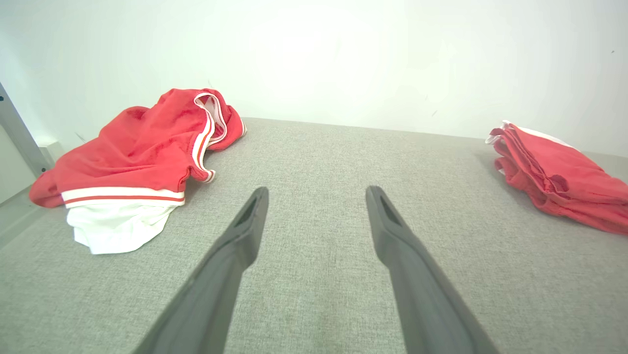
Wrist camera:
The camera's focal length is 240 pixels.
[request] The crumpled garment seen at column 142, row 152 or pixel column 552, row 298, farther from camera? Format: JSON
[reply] {"value": "crumpled garment seen at column 142, row 152"}
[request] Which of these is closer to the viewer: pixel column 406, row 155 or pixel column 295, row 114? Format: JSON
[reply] {"value": "pixel column 406, row 155"}
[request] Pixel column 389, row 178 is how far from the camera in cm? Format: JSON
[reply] {"value_cm": 29.6}
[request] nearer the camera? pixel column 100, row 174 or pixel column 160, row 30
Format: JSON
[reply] {"value": "pixel column 100, row 174"}
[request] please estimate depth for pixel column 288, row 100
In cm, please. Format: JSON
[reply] {"value_cm": 61.7}
